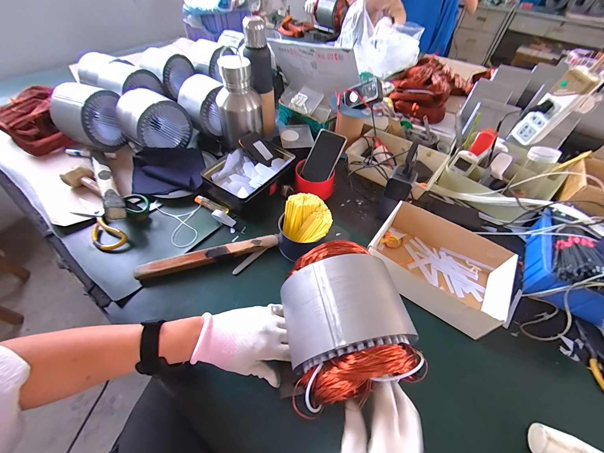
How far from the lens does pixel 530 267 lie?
21.16 inches

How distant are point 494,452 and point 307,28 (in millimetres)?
1931

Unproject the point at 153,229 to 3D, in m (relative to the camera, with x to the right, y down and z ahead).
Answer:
(-0.351, 0.009, 0.604)

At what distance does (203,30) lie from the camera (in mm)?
1289

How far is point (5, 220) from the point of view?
1.385 meters

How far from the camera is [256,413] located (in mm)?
414

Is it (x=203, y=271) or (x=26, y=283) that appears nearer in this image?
(x=203, y=271)

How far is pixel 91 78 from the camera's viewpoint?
0.754 meters

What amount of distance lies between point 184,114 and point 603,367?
3.483ft

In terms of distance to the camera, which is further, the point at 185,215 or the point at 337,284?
the point at 185,215

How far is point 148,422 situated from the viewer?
467 mm

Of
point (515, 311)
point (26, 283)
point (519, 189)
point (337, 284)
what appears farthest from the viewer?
point (26, 283)

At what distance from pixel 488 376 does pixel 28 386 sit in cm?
64.7

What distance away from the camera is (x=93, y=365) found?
1.029 feet

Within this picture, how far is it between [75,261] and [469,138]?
3.223 feet

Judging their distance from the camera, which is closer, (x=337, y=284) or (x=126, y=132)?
(x=337, y=284)

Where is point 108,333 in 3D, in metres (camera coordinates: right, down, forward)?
(-0.251, 0.138, 0.331)

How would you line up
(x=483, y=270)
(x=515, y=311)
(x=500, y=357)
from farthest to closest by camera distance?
(x=483, y=270), (x=515, y=311), (x=500, y=357)

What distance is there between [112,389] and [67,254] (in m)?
0.829

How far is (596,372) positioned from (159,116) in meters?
1.047

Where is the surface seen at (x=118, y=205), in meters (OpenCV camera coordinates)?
(-0.379, -0.043, 0.527)

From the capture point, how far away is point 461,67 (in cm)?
117.4

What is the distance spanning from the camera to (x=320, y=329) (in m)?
0.274
